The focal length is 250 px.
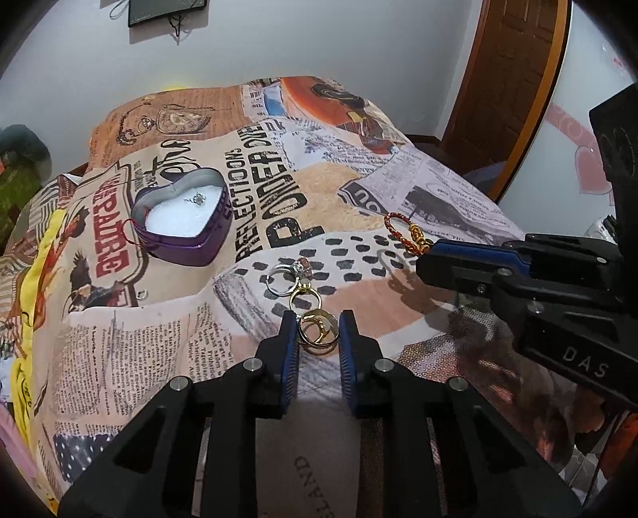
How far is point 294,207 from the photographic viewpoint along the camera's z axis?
0.200 m

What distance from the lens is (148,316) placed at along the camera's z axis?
151 millimetres

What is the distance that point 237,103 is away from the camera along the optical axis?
0.558 m

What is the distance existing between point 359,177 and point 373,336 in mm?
194

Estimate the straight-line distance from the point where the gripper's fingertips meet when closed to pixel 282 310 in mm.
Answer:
26

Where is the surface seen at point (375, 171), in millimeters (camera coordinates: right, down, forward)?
(74, -112, 305)

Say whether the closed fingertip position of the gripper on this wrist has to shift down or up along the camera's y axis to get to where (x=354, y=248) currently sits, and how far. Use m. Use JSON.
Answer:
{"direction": "up", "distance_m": 0.041}

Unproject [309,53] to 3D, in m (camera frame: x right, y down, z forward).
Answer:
(-0.058, -1.159, 1.040)

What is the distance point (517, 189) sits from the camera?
2.817 feet

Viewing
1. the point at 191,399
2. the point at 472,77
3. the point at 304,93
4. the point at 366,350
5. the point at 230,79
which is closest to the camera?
the point at 191,399

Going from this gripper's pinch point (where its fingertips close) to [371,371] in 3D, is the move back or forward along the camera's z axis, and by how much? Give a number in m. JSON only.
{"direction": "back", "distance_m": 0.054}

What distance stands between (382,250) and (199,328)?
139 mm

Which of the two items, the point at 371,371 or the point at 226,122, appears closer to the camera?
the point at 371,371

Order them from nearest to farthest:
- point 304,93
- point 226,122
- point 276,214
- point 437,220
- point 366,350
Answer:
1. point 366,350
2. point 276,214
3. point 437,220
4. point 226,122
5. point 304,93

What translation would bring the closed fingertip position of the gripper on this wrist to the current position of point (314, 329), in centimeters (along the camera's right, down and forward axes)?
(-0.3, 0.6, 0.3)

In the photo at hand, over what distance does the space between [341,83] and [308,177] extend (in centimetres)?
146.2

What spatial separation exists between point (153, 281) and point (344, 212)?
17.7 cm

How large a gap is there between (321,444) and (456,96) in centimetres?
231.4

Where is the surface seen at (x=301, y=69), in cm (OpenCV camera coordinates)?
(-10.6, -108.3, 110.7)

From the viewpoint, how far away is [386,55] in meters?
1.167

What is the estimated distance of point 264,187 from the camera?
0.260m

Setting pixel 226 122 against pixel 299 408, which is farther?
pixel 226 122

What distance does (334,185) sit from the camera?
9.02 inches

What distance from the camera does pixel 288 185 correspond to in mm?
238

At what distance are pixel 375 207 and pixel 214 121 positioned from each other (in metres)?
0.425

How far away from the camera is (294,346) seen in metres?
0.099
